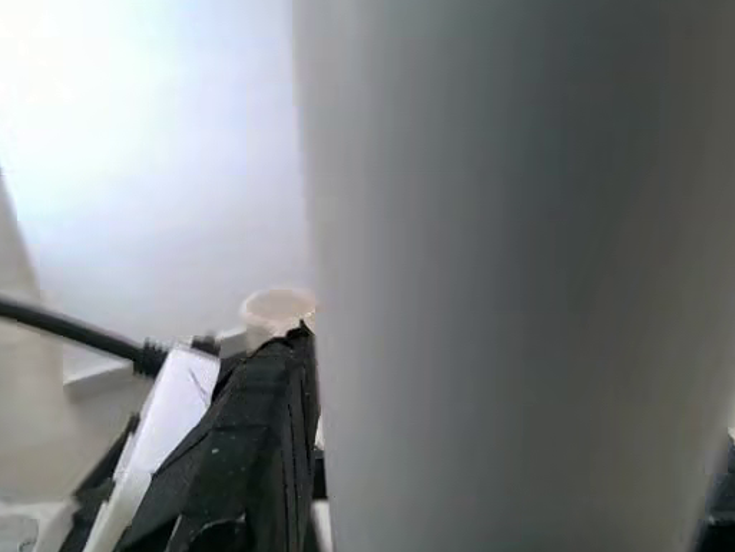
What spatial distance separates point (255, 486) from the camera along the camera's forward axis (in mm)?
63

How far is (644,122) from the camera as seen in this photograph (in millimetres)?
47

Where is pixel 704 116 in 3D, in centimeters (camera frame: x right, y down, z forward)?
(2.8, -1.3, 4.8)

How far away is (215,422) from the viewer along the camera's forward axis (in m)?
0.07

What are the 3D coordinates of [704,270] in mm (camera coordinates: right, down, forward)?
(31, 0, 52)

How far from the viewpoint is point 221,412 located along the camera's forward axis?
0.07m

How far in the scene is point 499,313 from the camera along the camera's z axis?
5.4 cm

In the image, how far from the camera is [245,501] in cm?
6.1

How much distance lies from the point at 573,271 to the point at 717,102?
1.8 cm

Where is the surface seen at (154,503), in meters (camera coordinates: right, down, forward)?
(-0.023, 0.025, 0.064)

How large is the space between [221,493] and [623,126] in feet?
0.17

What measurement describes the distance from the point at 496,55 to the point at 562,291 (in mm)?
21

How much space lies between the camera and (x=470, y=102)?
4.9 cm

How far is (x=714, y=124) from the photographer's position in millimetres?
48

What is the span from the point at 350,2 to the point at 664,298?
39mm

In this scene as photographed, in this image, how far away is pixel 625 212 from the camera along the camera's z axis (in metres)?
0.05

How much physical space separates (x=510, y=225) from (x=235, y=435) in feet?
0.13
